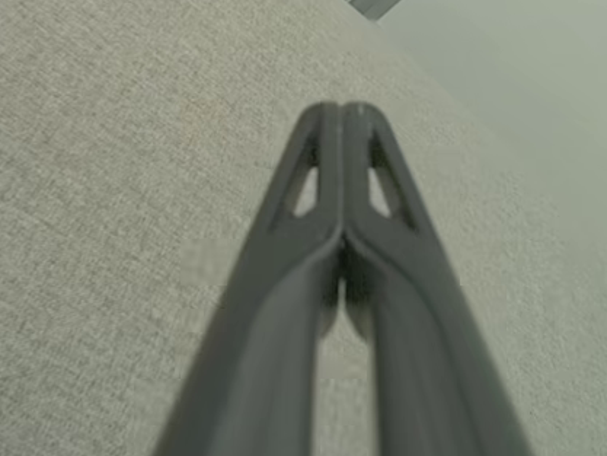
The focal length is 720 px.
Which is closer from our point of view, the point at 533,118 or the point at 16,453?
the point at 16,453

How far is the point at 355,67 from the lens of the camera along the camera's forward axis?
1.305 feet

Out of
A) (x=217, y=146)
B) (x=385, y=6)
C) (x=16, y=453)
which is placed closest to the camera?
(x=16, y=453)

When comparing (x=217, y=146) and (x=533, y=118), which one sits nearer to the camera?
(x=217, y=146)

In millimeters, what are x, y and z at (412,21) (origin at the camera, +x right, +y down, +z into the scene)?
(127, -239, 798)

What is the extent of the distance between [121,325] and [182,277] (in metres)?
0.03

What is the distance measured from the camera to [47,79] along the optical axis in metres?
0.24

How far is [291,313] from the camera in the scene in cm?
7.2

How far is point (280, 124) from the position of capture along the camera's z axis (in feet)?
1.04

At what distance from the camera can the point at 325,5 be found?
0.42 metres

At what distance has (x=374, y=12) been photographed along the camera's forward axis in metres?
0.80

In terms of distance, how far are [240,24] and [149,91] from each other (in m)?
0.09

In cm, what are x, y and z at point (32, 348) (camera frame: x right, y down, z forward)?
(-7.3, 3.2, 20.1)

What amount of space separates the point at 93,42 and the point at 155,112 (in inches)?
1.39

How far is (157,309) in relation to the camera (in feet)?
0.76

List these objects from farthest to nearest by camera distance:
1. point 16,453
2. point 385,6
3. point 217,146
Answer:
1. point 385,6
2. point 217,146
3. point 16,453

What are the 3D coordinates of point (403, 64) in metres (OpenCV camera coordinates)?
(0.066, -0.106, 0.453)

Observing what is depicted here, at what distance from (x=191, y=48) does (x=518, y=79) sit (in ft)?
2.04

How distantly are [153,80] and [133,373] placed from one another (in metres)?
0.11

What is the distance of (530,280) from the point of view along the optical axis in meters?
0.41

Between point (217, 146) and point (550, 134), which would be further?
point (550, 134)

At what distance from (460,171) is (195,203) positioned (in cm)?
21.0

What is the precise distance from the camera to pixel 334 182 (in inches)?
3.39
